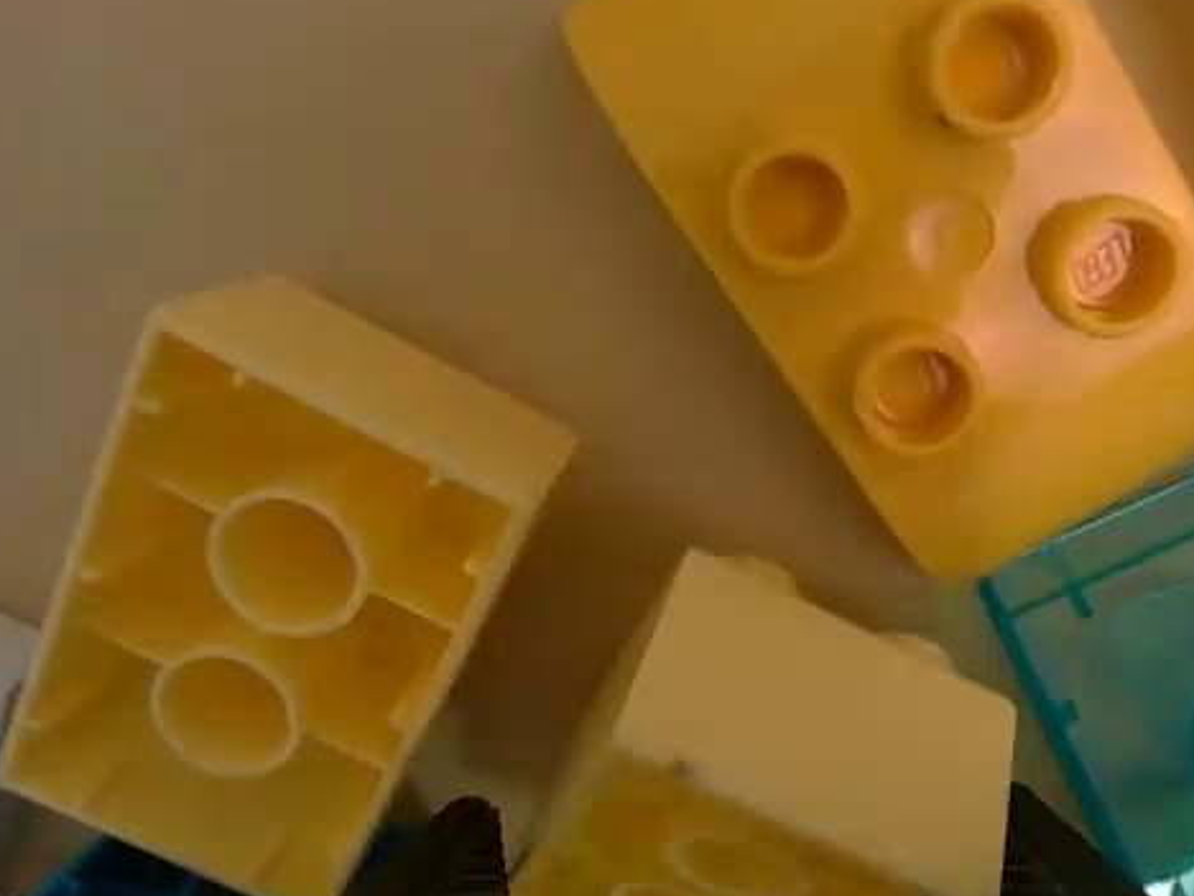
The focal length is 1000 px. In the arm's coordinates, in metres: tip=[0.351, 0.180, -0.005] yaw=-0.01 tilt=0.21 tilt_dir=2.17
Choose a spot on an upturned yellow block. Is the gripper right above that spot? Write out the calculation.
Upturned yellow block: at (269, 580)
Where the gripper would land: (741, 846)
Offset right in the image: about -0.040 m
Offset up in the image: about 0.029 m
Image right, in the arm's axes = (cos(yaw), sin(yaw)) = (cos(-0.01), sin(-0.01)) = (1.000, -0.010)
Image up, in the arm's axes = (-sin(yaw), cos(yaw)) = (0.010, 1.000)
Move = offset right * image right + offset up * image up = -0.040 * (1.000, -0.010) + 0.029 * (0.010, 1.000) = (-0.040, 0.029) m
Goal = tip + move = (0.351, 0.180) + (-0.040, 0.029) = (0.311, 0.209) m
Distance to move = sqrt((-0.040)^2 + 0.029^2) = 0.049 m
Lined up (within 0.02 m)? 0.049 >= 0.02, so no
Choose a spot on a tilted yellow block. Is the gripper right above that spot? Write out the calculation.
Tilted yellow block: at (792, 733)
Where the gripper would land: (741, 846)
Offset right in the image: about 0.005 m
Offset up in the image: about 0.020 m
Image right, in the arm's axes = (cos(yaw), sin(yaw)) = (cos(-0.01), sin(-0.01)) = (1.000, -0.010)
Image up, in the arm's axes = (-sin(yaw), cos(yaw)) = (0.010, 1.000)
Move = offset right * image right + offset up * image up = 0.005 * (1.000, -0.010) + 0.020 * (0.010, 1.000) = (0.005, 0.020) m
Goal = tip + move = (0.351, 0.180) + (0.005, 0.020) = (0.356, 0.200) m
Distance to move = sqrt(0.005^2 + 0.020^2) = 0.021 m
Lined up (within 0.02 m)? 0.021 >= 0.02, so no
